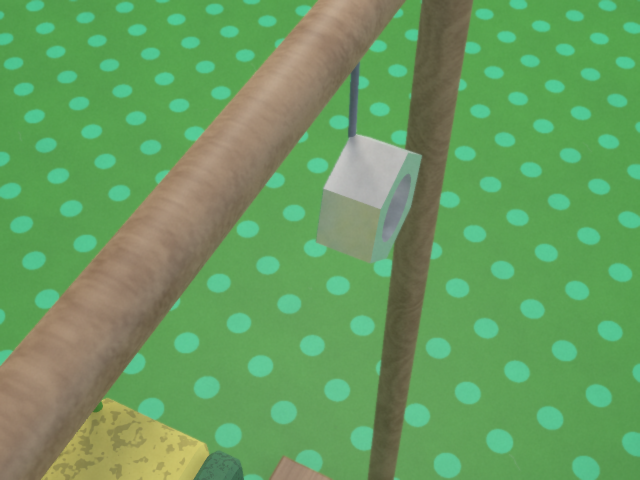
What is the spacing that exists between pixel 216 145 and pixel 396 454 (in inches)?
15.10

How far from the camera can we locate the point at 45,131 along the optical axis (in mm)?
871

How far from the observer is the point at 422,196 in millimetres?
345

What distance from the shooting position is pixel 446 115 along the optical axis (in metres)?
0.314

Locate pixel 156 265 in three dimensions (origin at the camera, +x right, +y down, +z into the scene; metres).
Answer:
(-0.028, 0.004, 0.154)

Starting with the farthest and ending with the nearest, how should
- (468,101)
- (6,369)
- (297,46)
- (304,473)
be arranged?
(468,101) > (304,473) > (297,46) > (6,369)

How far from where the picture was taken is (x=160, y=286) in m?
0.154

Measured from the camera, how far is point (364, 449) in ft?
2.155

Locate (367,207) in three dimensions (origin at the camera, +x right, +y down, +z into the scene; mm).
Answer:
(13, -9, 236)

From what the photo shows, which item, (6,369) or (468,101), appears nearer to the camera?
(6,369)

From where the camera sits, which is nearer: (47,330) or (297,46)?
(47,330)

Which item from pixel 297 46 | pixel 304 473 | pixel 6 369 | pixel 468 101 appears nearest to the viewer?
pixel 6 369

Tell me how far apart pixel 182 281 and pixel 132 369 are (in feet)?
1.843

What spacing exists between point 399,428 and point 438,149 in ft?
0.714

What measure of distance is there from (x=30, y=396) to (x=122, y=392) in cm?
56.8

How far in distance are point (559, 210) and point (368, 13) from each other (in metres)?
0.642

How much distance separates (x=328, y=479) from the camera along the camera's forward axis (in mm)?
629

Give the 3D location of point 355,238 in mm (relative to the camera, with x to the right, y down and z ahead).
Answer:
(10, 0, 243)

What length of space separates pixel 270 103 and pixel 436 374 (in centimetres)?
54.5

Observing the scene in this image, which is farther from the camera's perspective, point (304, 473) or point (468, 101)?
point (468, 101)

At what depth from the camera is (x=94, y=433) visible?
161 mm

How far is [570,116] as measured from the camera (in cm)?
89.1

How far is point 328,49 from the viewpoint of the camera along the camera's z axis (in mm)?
192
